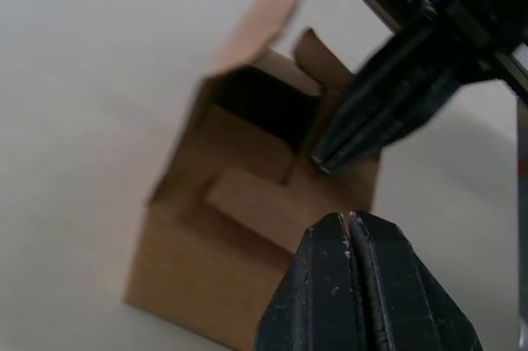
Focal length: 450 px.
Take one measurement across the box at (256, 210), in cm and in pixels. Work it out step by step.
Real size ≈ 12.1 cm
Edges: (202, 334), (327, 49)
Size in the image = √((327 − 202)² + (334 − 49)²) = 311 px
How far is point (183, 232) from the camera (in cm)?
13.8
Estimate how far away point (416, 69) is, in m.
0.17
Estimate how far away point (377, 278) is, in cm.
6.7
